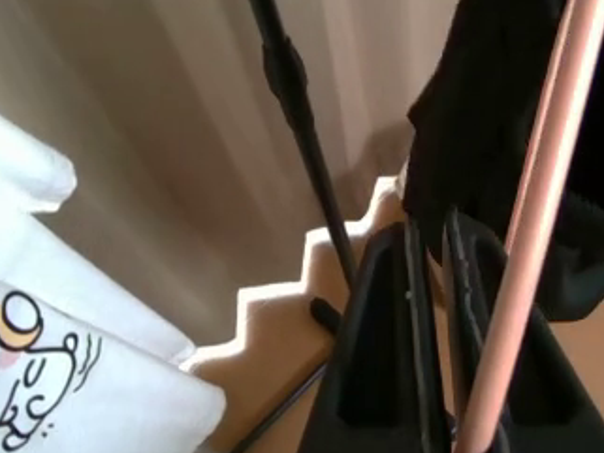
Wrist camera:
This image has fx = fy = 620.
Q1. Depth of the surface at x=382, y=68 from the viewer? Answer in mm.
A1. It's about 1116 mm away.

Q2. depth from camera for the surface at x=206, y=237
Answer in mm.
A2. About 1085 mm.

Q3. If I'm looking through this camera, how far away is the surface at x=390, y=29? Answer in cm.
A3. Looks like 107.1 cm.

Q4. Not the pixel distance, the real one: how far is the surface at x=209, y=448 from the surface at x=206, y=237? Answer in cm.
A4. approx 45.1 cm

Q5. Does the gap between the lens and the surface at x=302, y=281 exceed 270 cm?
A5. no

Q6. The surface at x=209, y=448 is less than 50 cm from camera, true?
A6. no

